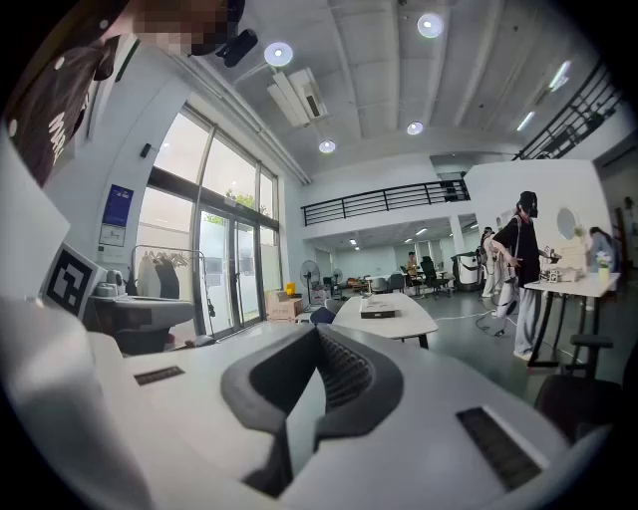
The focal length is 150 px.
Query: What's the camera depth reading for the spot at x=217, y=264 in cm? Digits only.
Result: 241
Query: What's the distance between the spot at x=393, y=175 and the spot at x=239, y=310 in cm? Digits only.
Result: 606
Query: Who is nearer to the camera, the spot at x=431, y=285 or the spot at x=439, y=267?
Result: spot at x=431, y=285
